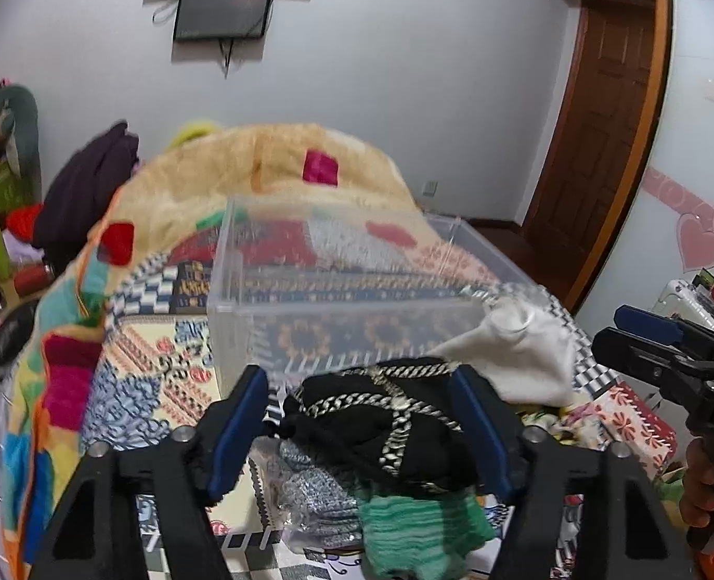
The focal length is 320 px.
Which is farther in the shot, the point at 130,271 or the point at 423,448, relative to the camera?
the point at 130,271

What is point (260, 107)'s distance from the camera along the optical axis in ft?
4.091

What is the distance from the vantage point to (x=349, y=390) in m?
0.143

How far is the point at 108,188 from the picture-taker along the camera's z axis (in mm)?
535

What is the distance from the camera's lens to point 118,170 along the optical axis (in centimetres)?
57.4

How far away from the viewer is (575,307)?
118.8 centimetres

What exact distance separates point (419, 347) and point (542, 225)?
2.247m

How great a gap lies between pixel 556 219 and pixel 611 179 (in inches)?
21.13

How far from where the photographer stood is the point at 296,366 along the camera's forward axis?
0.638ft

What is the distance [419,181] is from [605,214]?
118.7 cm

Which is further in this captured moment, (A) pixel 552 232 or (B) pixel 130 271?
(A) pixel 552 232

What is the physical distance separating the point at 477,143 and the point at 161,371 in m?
2.013

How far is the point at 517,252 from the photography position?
196.6 cm

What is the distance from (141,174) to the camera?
0.583 metres

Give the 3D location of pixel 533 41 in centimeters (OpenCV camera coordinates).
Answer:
(112.0, -158.2, 133.0)

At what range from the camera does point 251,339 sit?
0.167 metres

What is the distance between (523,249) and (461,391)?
2257 mm

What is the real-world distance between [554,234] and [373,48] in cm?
164.3

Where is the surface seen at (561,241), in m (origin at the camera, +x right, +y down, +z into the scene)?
(1.381, -0.329, 1.829)

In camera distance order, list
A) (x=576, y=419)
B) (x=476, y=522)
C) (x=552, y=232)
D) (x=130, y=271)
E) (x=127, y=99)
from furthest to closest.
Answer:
(x=552, y=232) > (x=127, y=99) > (x=130, y=271) > (x=576, y=419) > (x=476, y=522)

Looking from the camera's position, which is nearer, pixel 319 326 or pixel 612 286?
pixel 319 326

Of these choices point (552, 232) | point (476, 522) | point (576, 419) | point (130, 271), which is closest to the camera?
point (476, 522)

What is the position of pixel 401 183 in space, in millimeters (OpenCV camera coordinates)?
(118, -286, 820)
